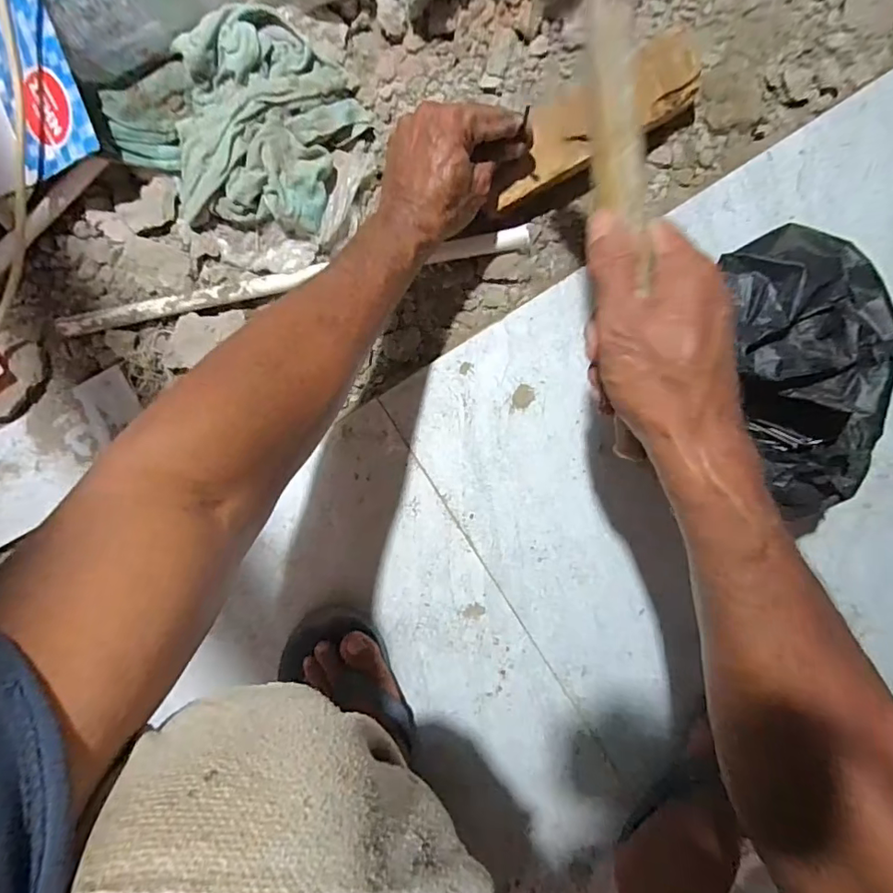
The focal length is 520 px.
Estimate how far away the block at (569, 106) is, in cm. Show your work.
Edges: (500, 195), (700, 69)
Real span: about 20.3 cm
Apparent span = sqrt((700 - 500)^2 + (195 - 69)^2) = 236 px
Distance from the camera = focal length * real span / apparent span = 520 * 20.3 / 236 = 44.7 cm
